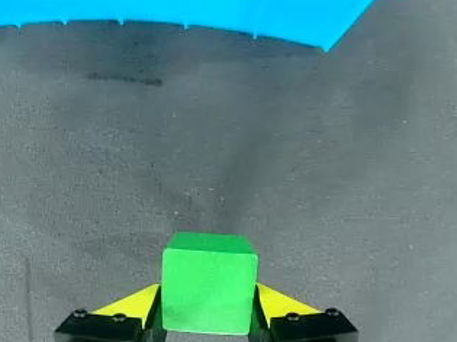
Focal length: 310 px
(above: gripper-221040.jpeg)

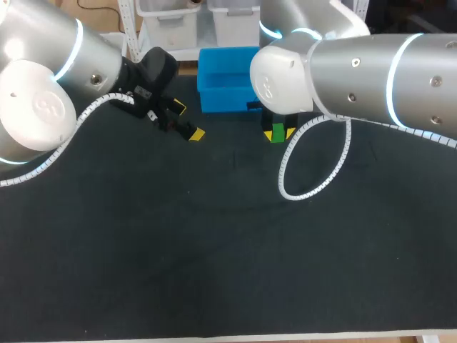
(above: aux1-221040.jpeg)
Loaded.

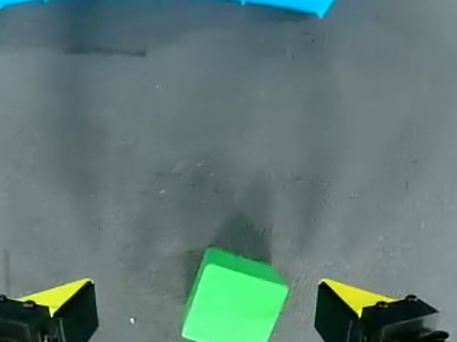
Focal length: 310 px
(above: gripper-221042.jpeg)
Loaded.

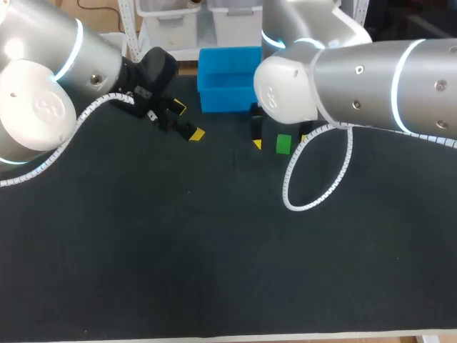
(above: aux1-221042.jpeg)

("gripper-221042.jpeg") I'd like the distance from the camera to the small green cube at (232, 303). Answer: 3.7 inches.
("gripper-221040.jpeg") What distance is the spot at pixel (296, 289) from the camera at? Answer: 5.3 inches.
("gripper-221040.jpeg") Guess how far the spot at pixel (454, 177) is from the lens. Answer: 5.5 inches.
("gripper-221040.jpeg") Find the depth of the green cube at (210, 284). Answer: 3.8 inches.
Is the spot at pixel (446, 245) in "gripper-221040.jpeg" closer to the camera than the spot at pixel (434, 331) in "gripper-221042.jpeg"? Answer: Nope.
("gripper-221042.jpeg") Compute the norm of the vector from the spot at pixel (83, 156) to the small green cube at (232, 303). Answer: 3.3 inches.
